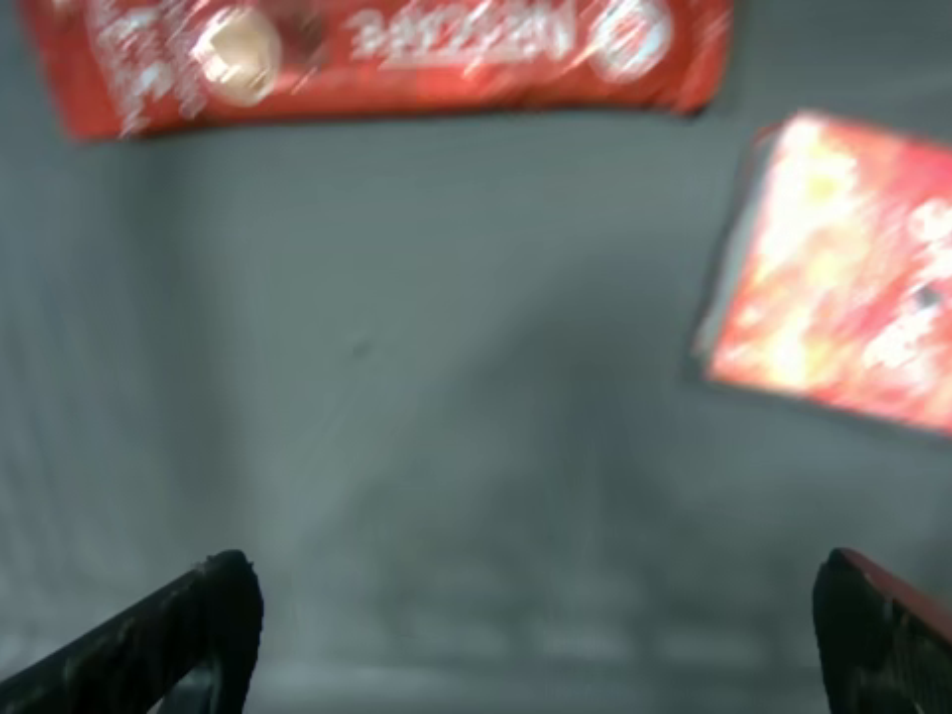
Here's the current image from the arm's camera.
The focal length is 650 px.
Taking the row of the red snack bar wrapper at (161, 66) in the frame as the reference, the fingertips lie below it.
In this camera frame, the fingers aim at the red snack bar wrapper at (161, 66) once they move up.
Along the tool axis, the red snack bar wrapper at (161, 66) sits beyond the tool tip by 0.10 metres.
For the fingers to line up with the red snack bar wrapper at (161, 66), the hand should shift 0.09 metres left.
